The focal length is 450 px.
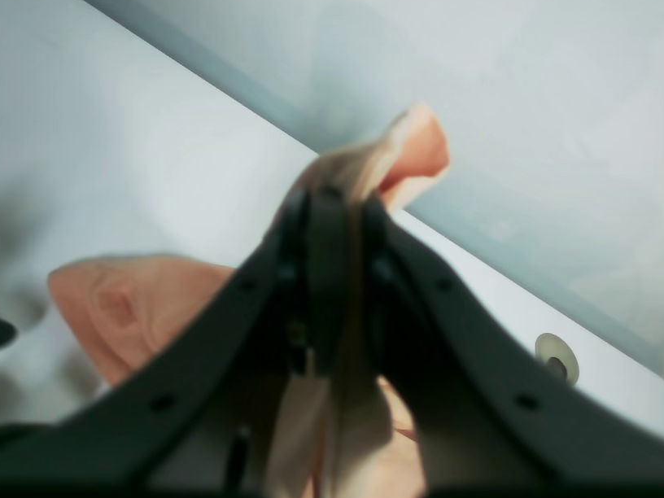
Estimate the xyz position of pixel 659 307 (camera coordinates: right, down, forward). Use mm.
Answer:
(510, 92, 675)

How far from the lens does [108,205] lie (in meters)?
0.427

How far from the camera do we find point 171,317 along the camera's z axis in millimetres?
372

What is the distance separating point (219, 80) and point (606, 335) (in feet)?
2.507

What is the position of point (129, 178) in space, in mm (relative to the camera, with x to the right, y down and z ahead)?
(-201, -70, 450)

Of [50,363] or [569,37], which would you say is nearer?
[50,363]

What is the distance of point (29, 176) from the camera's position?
1.346 ft

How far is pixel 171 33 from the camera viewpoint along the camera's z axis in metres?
0.665

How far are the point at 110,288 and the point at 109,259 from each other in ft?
0.134

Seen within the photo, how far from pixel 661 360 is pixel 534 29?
60.6 cm

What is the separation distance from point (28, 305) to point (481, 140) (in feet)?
1.760

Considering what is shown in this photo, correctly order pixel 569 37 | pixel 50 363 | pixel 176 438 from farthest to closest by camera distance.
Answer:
pixel 569 37
pixel 50 363
pixel 176 438

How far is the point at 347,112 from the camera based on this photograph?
0.643m

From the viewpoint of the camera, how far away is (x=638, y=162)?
54.3 cm

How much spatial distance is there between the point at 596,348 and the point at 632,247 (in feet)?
0.512

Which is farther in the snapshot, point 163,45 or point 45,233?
point 163,45

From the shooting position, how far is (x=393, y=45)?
55.6 centimetres

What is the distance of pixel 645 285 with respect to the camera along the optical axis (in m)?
0.658

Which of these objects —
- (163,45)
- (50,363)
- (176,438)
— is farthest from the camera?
(163,45)

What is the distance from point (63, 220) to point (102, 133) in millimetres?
109

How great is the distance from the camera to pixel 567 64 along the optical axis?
0.499m

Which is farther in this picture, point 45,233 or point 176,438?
point 45,233

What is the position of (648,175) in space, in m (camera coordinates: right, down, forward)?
(0.402, -0.094, 0.550)
